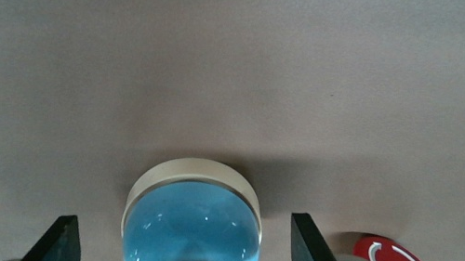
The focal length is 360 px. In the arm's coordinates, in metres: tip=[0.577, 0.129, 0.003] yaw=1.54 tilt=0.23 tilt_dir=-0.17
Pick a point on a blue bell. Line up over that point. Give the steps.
Blue bell: pixel (193, 236)
Going straight down, the gripper lands at: (184, 220)
Error right in the image: about 0.007 m
Error up in the image: about 0.014 m, after correcting for the viewing angle (in raw pixels, the point is below the landing spot)
Image right, in the arm's axes = (cos(yaw), sin(yaw)) = (cos(1.54), sin(1.54)) = (0.031, 1.000)
Image up, in the arm's axes = (-sin(yaw), cos(yaw)) = (-1.000, 0.031)
Move = error right * image right + error up * image up = 0.007 * (0.031, 1.000) + 0.014 * (-1.000, 0.031) = (-0.014, 0.007) m
New position = tip + move = (0.577, 0.129) + (-0.014, 0.007) = (0.563, 0.136) m
Length of the move = sqrt((-0.014)^2 + 0.007^2) = 0.016 m
Lined up to begin with (within 0.02 m)? 0.016 < 0.02, so yes
